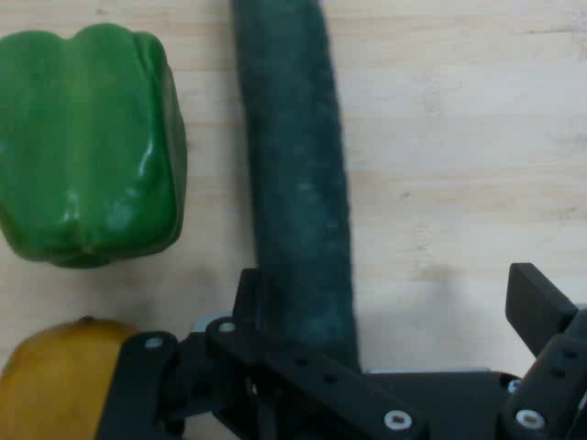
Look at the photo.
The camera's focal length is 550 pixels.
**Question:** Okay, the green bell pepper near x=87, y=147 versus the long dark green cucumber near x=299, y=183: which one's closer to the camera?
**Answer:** the green bell pepper

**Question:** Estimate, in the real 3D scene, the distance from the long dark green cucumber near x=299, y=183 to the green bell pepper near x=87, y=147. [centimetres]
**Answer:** They're about 7.4 cm apart.

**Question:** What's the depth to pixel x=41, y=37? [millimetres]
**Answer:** Somewhere near 179 mm.

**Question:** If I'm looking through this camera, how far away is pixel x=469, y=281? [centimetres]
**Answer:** Roughly 23.0 cm from the viewpoint.

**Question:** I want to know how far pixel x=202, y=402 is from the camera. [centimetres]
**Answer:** The camera is 12.8 cm from pixel x=202, y=402.

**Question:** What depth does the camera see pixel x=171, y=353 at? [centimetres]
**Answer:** I'd estimate 12.4 cm.

